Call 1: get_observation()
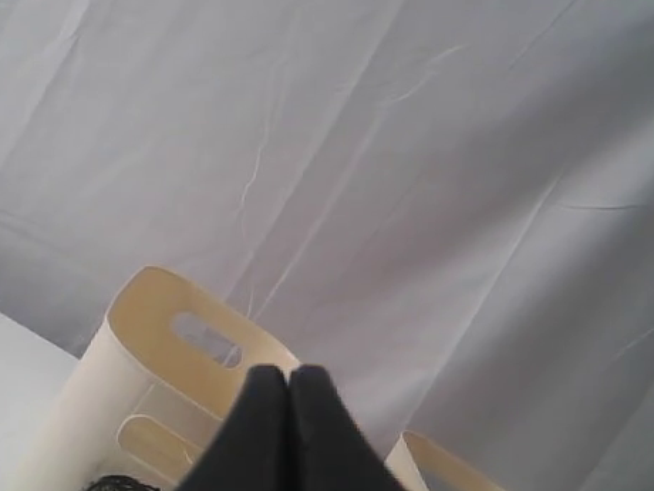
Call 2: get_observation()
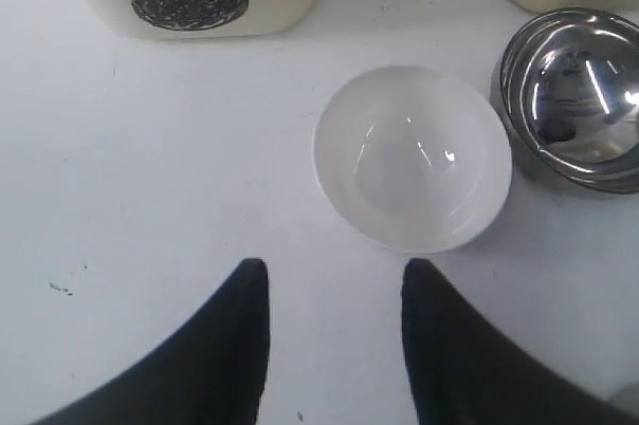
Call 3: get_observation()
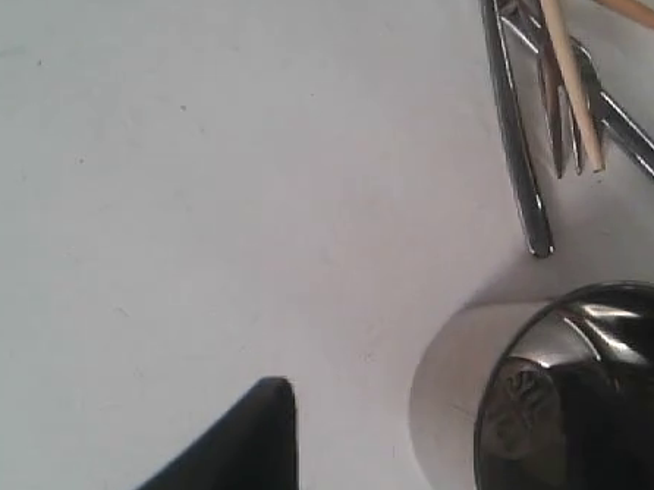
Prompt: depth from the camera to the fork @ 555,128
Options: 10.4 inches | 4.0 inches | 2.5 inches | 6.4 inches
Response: 10.4 inches

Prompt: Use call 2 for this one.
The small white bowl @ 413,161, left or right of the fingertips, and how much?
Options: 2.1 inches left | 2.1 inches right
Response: 2.1 inches right

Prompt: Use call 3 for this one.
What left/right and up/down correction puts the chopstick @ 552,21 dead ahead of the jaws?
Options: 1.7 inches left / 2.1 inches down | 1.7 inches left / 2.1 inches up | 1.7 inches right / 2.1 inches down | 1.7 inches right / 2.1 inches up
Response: 1.7 inches right / 2.1 inches up

